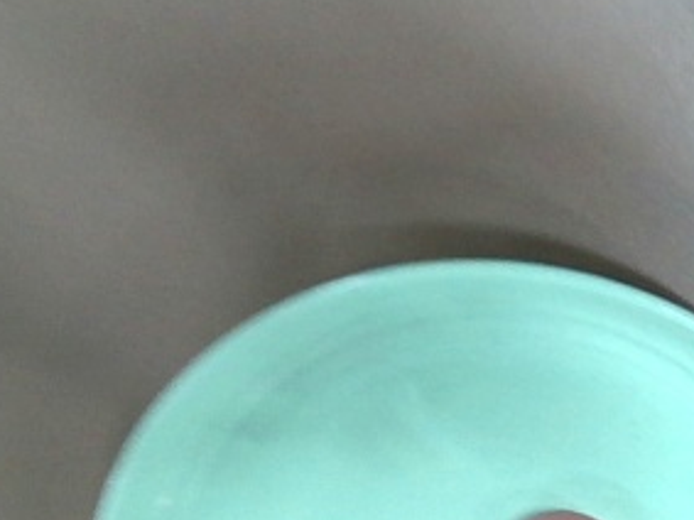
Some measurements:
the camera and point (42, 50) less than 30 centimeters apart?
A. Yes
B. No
A
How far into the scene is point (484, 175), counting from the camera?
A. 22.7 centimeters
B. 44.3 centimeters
A
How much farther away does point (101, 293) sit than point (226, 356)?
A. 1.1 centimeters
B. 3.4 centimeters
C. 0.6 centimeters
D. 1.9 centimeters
B
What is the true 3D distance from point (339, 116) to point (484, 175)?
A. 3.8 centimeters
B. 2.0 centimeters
A
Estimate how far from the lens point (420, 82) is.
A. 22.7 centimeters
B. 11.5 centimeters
A
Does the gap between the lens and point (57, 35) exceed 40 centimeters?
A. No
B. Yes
A
